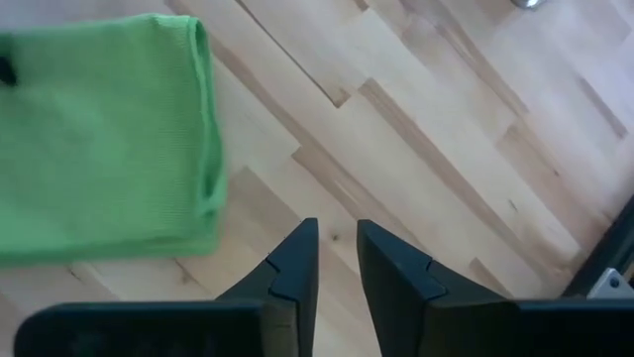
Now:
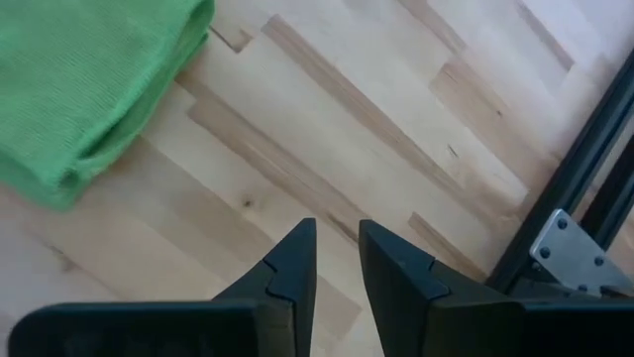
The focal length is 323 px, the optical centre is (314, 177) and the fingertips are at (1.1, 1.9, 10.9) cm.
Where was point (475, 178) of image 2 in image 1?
[531, 230]
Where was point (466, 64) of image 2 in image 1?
[528, 128]
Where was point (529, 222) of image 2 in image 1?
[580, 276]
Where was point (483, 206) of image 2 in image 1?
[538, 257]
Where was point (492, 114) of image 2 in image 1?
[550, 174]
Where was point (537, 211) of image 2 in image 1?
[589, 267]
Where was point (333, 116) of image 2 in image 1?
[410, 165]
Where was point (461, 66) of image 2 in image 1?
[523, 129]
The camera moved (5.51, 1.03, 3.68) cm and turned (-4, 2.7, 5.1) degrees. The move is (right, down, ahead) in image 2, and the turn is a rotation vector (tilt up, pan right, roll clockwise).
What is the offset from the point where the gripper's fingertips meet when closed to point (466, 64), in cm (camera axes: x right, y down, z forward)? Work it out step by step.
In image 1: (528, 128)
Lens distortion: small
Corrected for the turn = (528, 128) rotated by (4, -2.7, -5.1) degrees = (504, 88)
Disparity in x = 504 - 466 = 38 px
Pixels from centre = 504 - 314 = 190 px
Depth = (focal length * move right - pixels from centre * move ahead) / disparity = (323 * 5.51 - 190 * 3.68) / 38 = (1779.73 - 699.2) / 38 = 1080.53 / 38 = 28.4 cm
Right of the camera = (x - centre x) * depth / focal length = (466 - 314) * 28.4 / 323 = 13.4 cm
Down from the camera = (y - centre y) * depth / focal length = (64 - 177) * 28.4 / 323 = -9.9 cm
Offset = (right, down, depth) - fingertips = (13.4, -9.9, 28.4) - (1.1, 1.9, 10.9) = (12.3, -11.8, 17.5) cm
Would closing now pinch that exact spot? no
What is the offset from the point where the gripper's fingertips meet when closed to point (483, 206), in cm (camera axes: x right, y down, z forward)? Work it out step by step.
In image 1: (538, 257)
Lens distortion: small
Corrected for the turn = (538, 257) rotated by (4, -2.7, -5.1) degrees = (519, 213)
Disparity in x = 519 - 483 = 36 px
Pixels from centre = 519 - 314 = 205 px
Depth = (focal length * move right - pixels from centre * move ahead) / disparity = (323 * 5.51 - 205 * 3.68) / 36 = (1779.73 - 754.4) / 36 = 1025.33 / 36 = 28.5 cm
Right of the camera = (x - centre x) * depth / focal length = (483 - 314) * 28.5 / 323 = 14.9 cm
Down from the camera = (y - centre y) * depth / focal length = (206 - 177) * 28.5 / 323 = 2.6 cm
Offset = (right, down, depth) - fingertips = (14.9, 2.6, 28.5) - (1.1, 1.9, 10.9) = (13.8, 0.7, 17.6) cm
Would closing now pinch that exact spot? no
